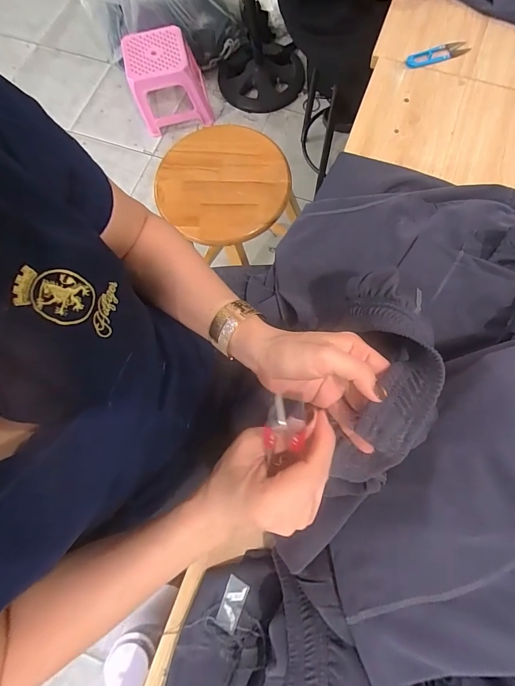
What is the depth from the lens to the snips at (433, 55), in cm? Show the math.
Edge pixels: (405, 65), (467, 45)
Real size across the line of sight ≈ 11.7 cm
Apparent size = √((467 − 405)² + (65 − 45)²) = 65 px
Focal length ≈ 360 px
Depth = focal length × real size / apparent size = 360 × 11.7 / 65 = 64.8 cm
